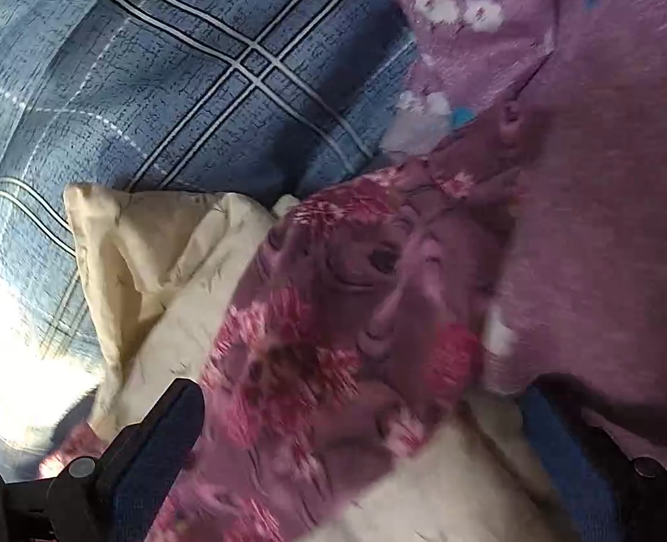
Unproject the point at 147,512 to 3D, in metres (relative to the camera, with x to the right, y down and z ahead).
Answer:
(-0.043, 0.054, 0.072)

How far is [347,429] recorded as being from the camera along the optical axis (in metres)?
0.110

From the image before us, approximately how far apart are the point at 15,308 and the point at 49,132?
0.153 meters

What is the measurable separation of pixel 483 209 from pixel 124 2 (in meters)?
0.193

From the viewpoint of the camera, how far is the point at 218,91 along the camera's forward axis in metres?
0.185

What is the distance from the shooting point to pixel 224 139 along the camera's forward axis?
195mm

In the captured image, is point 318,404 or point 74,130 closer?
point 318,404

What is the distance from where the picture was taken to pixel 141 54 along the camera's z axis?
0.167 m

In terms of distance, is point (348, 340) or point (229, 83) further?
point (229, 83)

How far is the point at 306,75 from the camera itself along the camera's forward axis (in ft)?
0.624

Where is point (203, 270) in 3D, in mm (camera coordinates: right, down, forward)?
(-63, 0, 188)

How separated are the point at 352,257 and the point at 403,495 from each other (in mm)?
74

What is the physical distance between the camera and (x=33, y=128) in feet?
0.574

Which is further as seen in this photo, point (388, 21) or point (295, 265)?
point (388, 21)

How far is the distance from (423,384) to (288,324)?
1.72 inches

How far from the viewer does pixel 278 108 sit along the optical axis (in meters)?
0.195

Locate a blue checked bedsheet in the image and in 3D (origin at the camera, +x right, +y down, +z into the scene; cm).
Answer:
(124, 49), at (-11.0, -11.3, 16.3)

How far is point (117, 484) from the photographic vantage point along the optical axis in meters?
0.064
